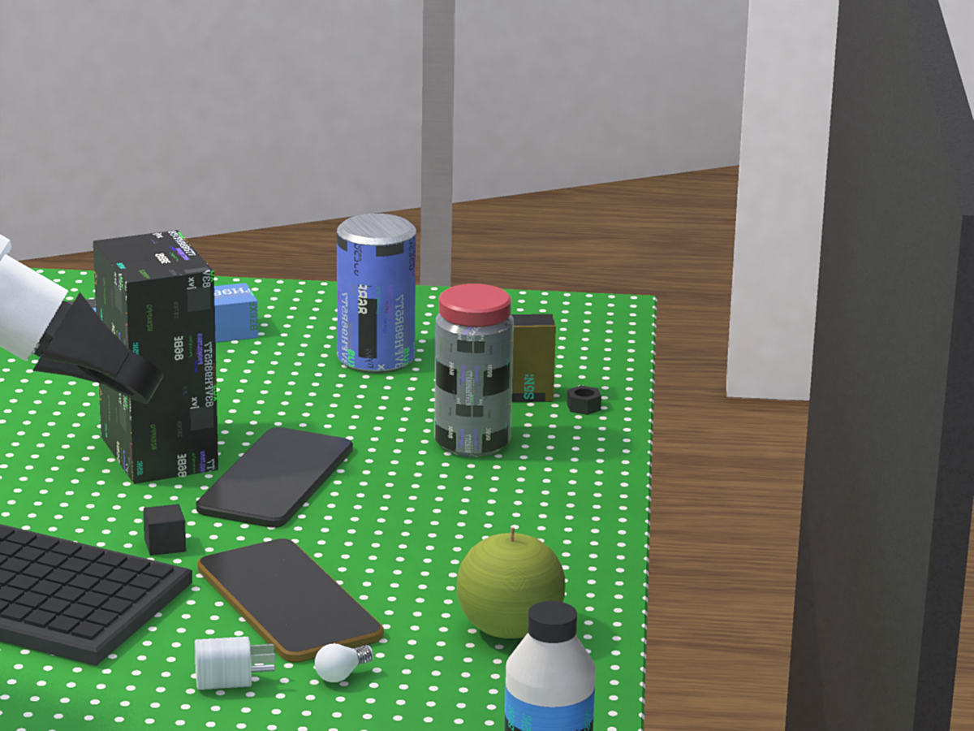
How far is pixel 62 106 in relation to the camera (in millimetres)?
4799

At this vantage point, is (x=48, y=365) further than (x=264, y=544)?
No

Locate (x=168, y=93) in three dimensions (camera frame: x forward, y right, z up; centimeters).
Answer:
(487.0, -56.9, 48.5)

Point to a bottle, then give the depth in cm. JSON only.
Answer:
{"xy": [550, 674], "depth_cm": 166.1}

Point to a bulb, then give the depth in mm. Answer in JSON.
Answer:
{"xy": [340, 661], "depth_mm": 1817}

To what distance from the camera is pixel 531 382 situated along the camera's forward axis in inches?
88.25

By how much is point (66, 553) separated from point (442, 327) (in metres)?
0.352

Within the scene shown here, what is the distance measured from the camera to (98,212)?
4903 millimetres

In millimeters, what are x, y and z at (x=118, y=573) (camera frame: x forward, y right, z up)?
(1930, -261, -147)

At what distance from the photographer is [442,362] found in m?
2.127

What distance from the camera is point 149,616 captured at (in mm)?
1899

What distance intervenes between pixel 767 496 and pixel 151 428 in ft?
6.905

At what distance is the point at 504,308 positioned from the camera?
2.110m

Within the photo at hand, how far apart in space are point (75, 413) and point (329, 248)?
9.047 ft

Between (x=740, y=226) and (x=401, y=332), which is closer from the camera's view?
(x=401, y=332)

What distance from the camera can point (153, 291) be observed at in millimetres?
2040

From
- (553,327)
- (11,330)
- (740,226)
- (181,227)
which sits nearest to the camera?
(11,330)

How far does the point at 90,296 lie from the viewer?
2438mm

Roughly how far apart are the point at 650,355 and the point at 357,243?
0.281 metres
